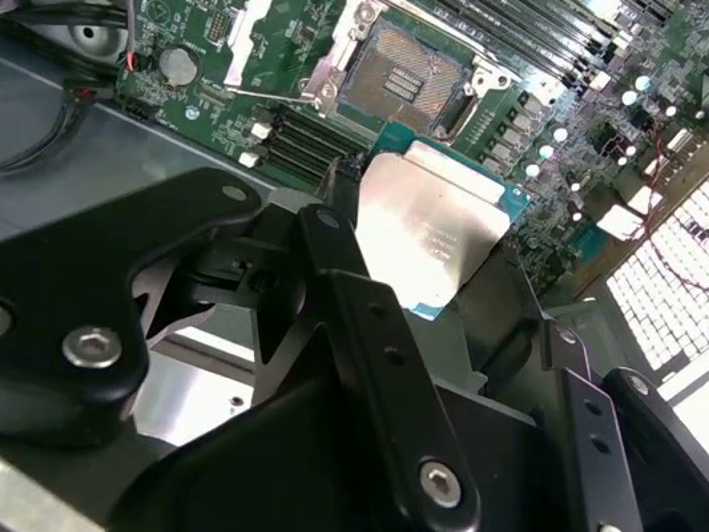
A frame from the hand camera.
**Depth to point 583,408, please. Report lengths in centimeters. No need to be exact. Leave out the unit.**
9

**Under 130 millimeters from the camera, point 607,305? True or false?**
false

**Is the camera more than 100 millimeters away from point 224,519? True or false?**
false

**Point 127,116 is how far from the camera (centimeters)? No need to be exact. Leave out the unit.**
31

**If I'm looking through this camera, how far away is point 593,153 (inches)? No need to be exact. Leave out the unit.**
12

